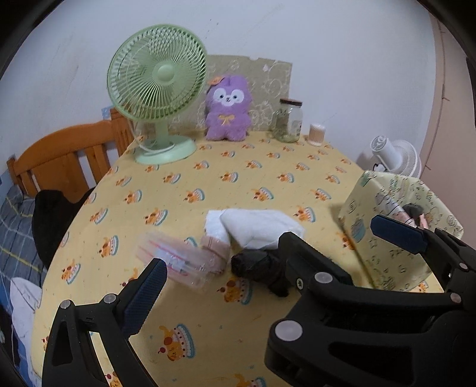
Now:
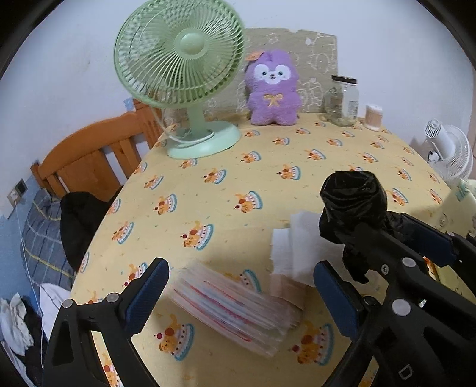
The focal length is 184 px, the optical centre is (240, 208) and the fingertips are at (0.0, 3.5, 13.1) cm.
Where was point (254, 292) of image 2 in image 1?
[192, 248]
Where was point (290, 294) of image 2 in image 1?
[216, 246]
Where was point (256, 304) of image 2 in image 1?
[192, 254]
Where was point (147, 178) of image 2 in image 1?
[118, 178]
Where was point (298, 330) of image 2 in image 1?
[224, 277]
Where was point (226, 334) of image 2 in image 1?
[171, 275]
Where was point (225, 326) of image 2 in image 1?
[171, 266]
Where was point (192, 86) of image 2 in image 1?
[162, 106]
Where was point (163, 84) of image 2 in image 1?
[139, 103]
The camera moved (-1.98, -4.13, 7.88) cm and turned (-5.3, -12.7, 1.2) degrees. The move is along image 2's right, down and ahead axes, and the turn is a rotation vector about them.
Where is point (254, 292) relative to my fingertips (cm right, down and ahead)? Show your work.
Match in image 1: (192, 248)
Lens distortion: too large to triangulate
Depth by eye ≈ 14.2 cm
Right of the camera ≈ 1.2 cm
Down from the camera ≈ 7.1 cm
From the fingertips = (right, down, depth) - fingertips = (1.2, 7.1, 14.2) - (0.0, 3.5, 13.1) = (1.2, 3.6, 1.1) cm
Would the fingertips close on that exact spot? no
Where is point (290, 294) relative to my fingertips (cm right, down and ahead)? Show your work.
Match in image 1: (216, 246)
Lens distortion: too large to triangulate
Depth by eye ≈ 12.8 cm
Right of the camera ≈ 4.0 cm
Down from the camera ≈ 6.7 cm
From the fingertips = (right, down, depth) - fingertips = (4.0, 6.7, 12.8) - (0.0, 3.5, 13.1) = (4.0, 3.2, -0.3) cm
Would the fingertips close on that exact spot? no
